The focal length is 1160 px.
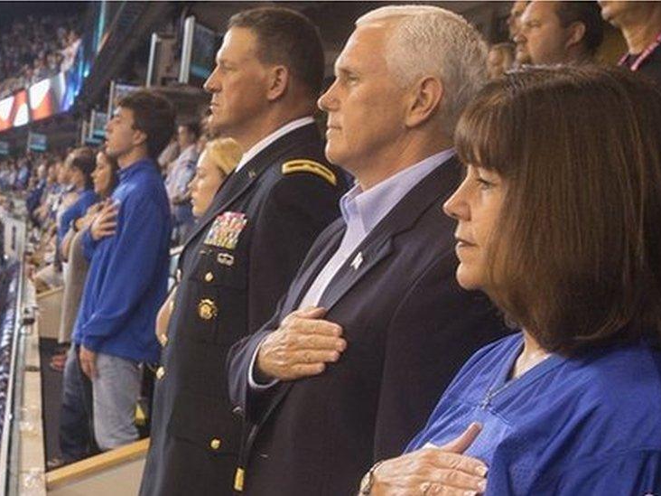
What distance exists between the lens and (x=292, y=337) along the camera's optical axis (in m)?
1.37

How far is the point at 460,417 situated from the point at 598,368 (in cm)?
19

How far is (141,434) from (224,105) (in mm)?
1556

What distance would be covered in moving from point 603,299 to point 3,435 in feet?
8.51

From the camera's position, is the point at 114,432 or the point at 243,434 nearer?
the point at 243,434

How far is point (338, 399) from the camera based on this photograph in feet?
4.42

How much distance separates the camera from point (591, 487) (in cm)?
79

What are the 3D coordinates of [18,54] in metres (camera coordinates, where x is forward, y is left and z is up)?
(24.82, 6.74, 4.17)

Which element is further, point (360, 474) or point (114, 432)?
point (114, 432)

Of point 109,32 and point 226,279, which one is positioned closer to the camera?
point 226,279

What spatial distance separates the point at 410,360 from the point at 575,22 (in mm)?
1273

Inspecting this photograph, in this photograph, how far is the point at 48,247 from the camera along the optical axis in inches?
302

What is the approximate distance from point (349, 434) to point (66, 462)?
7.52 ft

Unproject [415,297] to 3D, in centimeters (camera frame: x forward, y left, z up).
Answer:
(127, -9, -5)

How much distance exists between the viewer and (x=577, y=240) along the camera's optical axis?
0.85 meters

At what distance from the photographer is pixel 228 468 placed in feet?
5.96

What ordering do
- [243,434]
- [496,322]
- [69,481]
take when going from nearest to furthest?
[496,322]
[243,434]
[69,481]

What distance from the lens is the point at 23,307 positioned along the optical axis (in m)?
6.04

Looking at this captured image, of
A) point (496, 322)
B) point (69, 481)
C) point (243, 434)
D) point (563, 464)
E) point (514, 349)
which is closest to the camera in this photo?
point (563, 464)

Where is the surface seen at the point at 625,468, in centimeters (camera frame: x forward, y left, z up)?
(77, -20, -15)

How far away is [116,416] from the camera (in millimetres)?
3154

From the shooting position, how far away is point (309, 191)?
1828 millimetres

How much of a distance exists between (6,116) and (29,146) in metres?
0.71
